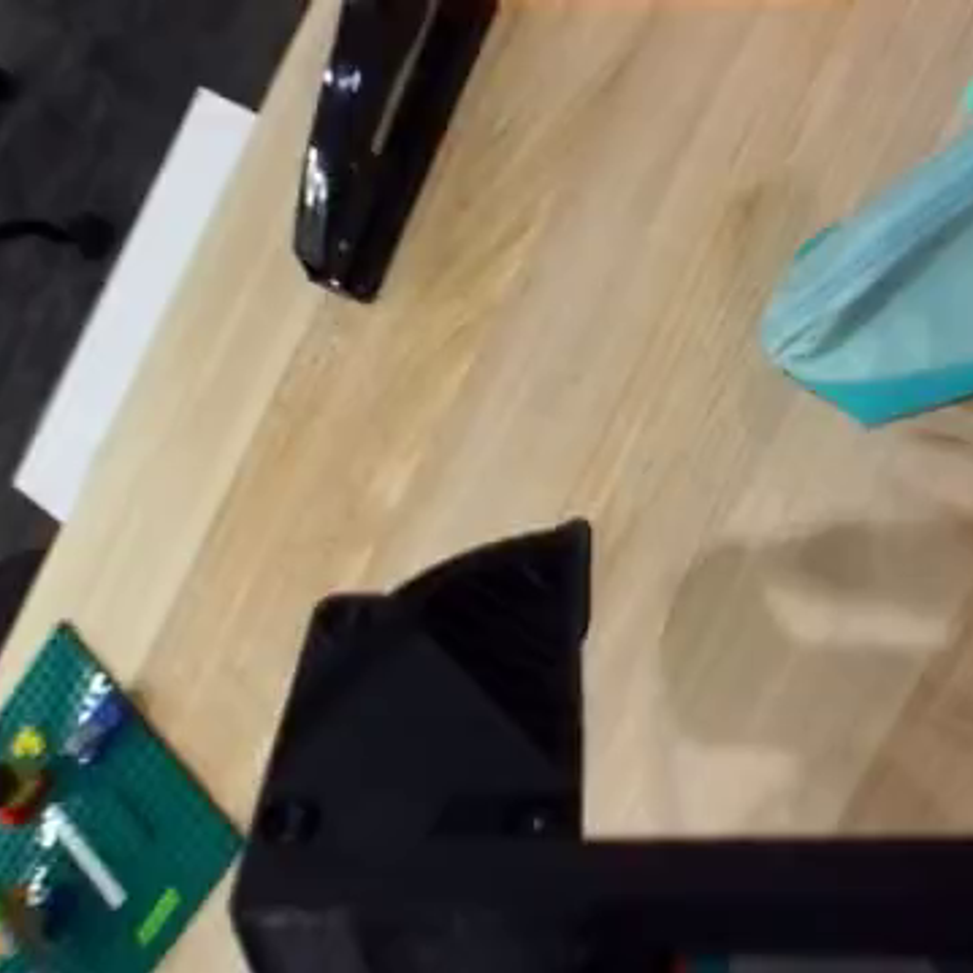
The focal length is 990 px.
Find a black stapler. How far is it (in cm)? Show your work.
Location: (410, 42)
Opposite edges: (317, 107), (435, 154)
Apparent size = sqrt((435 - 317)^2 + (154 - 107)^2) = 127 px
True size: about 5.9 cm
Distance = focal length * true size / apparent size = 990 * 5.9 / 127 = 46.0 cm
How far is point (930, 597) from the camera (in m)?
0.363
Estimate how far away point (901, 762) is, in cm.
36.1
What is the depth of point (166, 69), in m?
1.713
